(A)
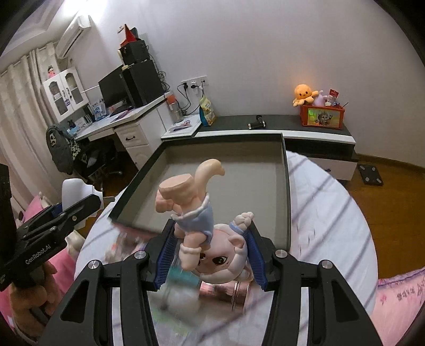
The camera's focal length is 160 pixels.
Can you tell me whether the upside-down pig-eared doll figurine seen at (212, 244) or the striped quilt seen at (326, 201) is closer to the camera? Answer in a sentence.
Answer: The nearer one is the upside-down pig-eared doll figurine.
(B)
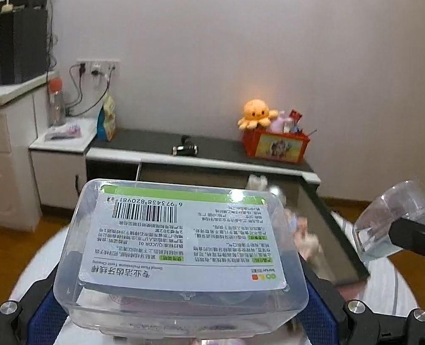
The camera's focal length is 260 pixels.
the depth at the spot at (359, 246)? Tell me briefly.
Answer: Depth: 16.9 centimetres.
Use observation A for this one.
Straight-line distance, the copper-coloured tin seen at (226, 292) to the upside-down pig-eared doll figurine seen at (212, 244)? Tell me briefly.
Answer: Close to 9.4 centimetres.
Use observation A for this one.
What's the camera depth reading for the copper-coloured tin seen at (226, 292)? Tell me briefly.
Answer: 13.9 centimetres, roughly.
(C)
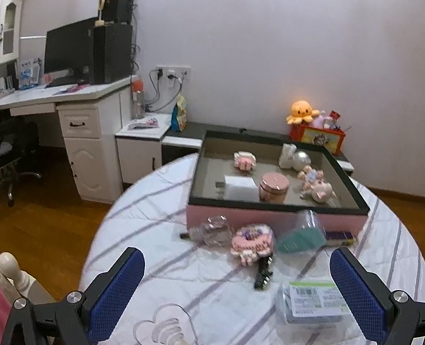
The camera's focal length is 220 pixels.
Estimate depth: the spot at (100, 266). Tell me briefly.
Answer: 23.8 centimetres or so.
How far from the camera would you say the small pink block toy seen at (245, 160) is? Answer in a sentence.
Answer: That's 42.7 centimetres.
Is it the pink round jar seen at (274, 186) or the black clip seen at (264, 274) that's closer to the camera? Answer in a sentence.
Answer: The black clip is closest.
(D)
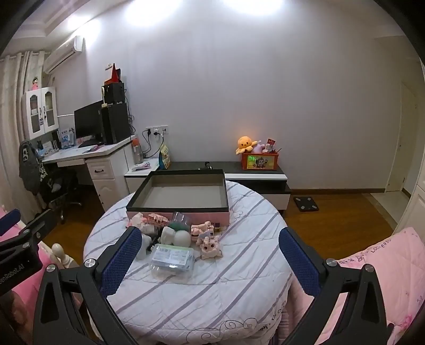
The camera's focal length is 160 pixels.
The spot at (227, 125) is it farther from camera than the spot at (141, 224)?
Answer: Yes.
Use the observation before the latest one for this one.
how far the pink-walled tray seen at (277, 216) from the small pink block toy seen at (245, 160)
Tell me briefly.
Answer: About 16.2 centimetres apart.
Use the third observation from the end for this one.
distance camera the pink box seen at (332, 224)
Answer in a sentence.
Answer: I'd estimate 33.8 centimetres.
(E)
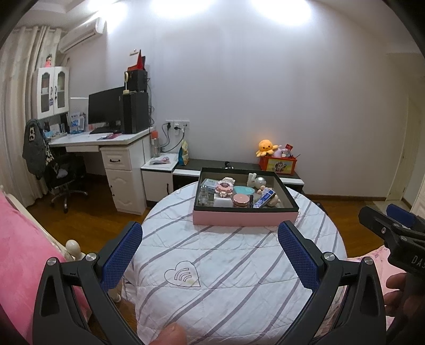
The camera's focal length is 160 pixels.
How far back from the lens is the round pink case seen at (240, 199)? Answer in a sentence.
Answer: The depth is 41.4 centimetres.
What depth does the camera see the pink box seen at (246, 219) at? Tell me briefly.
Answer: 39.0 centimetres or so.
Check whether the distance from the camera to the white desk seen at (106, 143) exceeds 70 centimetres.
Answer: Yes.
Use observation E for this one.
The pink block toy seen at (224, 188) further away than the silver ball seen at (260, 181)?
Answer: No.
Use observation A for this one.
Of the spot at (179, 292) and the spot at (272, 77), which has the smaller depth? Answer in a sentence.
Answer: It's the spot at (179, 292).
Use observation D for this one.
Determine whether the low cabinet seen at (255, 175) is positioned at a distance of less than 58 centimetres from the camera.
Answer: No.
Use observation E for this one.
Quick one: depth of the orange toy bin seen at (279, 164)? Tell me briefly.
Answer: 139.2 centimetres from the camera.
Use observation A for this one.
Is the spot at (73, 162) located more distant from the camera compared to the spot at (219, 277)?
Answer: Yes.
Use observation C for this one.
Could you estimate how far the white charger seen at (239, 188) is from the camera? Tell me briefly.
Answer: 30.7 centimetres from the camera.
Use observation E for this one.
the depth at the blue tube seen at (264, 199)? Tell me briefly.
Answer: Depth: 44.6 centimetres.
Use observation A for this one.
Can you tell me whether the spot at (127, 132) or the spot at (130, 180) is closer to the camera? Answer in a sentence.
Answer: The spot at (127, 132) is closer.
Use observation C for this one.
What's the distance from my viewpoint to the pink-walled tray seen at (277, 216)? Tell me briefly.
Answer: Approximately 28.9 centimetres.
